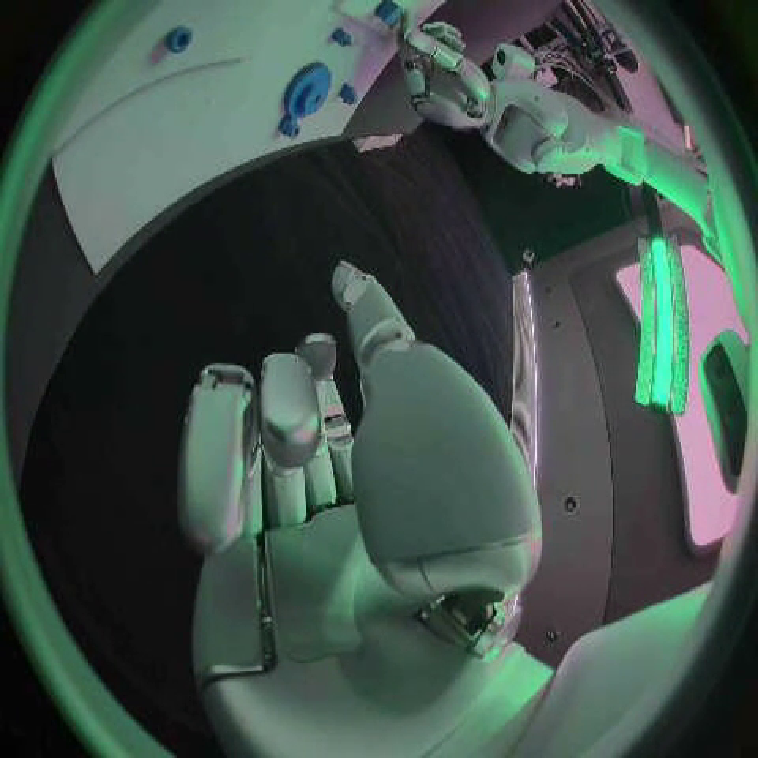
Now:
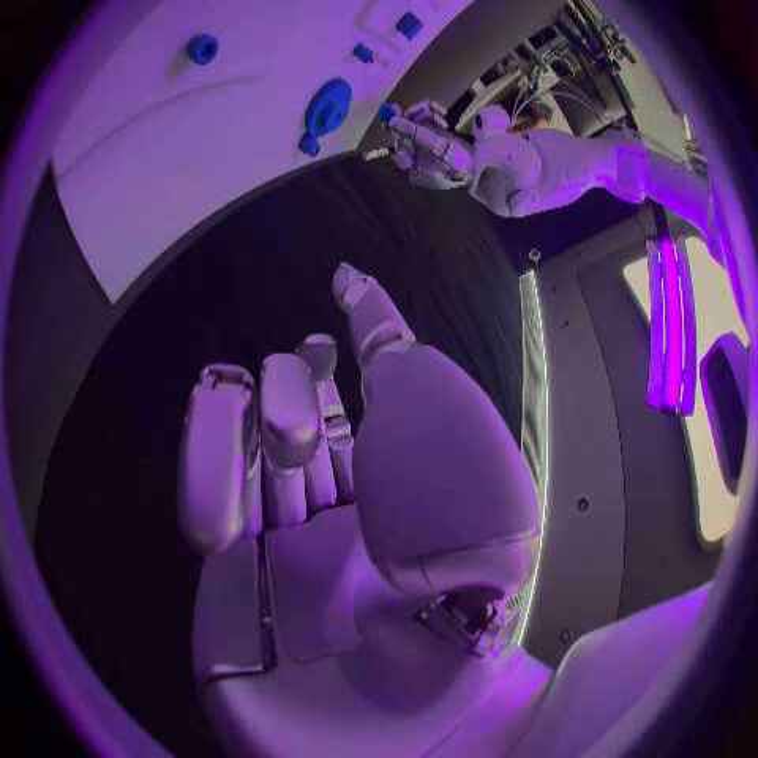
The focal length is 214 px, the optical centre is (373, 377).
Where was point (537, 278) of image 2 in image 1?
[530, 279]
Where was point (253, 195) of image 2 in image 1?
[234, 175]
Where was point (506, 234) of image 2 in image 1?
[499, 235]
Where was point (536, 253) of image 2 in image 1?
[530, 254]
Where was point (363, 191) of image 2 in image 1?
[356, 184]
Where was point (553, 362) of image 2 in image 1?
[544, 362]
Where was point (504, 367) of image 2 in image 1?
[495, 366]
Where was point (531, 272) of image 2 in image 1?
[524, 272]
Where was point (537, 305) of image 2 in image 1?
[529, 305]
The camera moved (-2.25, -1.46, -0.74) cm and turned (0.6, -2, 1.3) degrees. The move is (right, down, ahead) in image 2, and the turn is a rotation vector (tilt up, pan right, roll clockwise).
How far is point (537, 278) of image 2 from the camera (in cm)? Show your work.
Same point in image 1: (530, 279)
Lens distortion: too large to triangulate
Estimated depth ≈ 211.7 cm
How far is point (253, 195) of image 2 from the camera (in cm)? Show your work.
Same point in image 1: (234, 175)
Lens distortion: too large to triangulate
Estimated depth ≈ 19.4 cm
